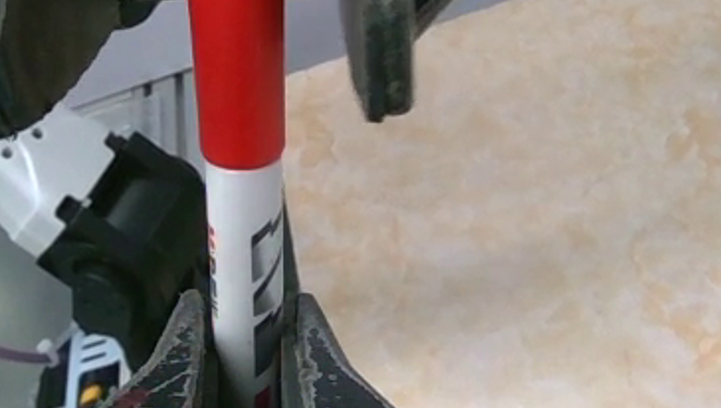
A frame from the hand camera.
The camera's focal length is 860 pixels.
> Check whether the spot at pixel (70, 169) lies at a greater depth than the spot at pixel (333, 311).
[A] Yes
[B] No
B
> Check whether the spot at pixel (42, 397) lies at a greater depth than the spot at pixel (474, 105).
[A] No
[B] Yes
A
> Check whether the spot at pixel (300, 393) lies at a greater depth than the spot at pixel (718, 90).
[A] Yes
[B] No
B
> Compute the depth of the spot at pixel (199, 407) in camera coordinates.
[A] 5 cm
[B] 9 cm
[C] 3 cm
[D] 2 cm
B
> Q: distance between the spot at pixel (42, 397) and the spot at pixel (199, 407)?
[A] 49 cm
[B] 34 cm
A
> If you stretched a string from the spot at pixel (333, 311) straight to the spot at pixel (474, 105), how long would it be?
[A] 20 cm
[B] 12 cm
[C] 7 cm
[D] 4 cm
A
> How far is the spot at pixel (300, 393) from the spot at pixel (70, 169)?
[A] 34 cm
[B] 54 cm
A
